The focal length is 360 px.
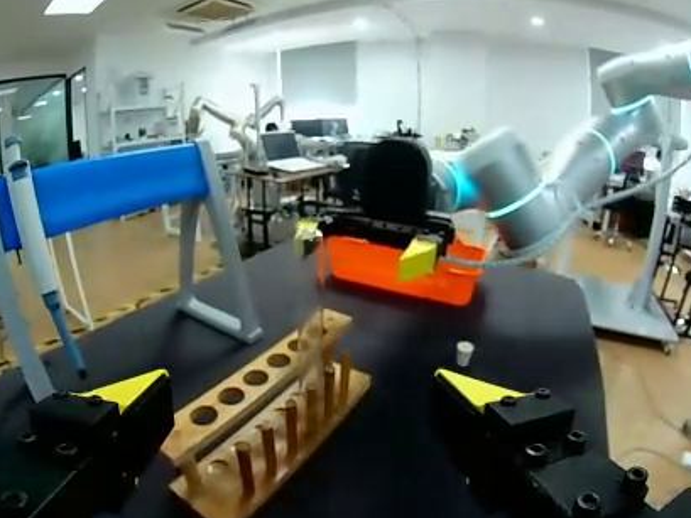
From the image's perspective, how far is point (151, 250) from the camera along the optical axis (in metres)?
2.906

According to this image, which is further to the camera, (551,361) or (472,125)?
(472,125)

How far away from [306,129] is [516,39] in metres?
3.807

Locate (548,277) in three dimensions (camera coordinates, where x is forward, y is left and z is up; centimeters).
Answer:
(70.3, -44.9, -4.4)

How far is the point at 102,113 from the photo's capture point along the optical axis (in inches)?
141.84

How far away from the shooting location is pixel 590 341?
0.471m

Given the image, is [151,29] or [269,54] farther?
[269,54]

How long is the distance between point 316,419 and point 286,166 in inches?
85.46

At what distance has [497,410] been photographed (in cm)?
7.2

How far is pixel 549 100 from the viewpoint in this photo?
4.089m

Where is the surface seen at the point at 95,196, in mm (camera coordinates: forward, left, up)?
(290, 247, 61)

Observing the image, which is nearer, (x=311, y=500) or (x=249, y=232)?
(x=311, y=500)

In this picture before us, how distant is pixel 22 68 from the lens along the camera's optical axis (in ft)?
10.054

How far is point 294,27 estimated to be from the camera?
426.5 cm

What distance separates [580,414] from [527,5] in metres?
4.142

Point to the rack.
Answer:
(266,420)

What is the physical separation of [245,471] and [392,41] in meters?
5.893

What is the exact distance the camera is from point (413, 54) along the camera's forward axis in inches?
188.88
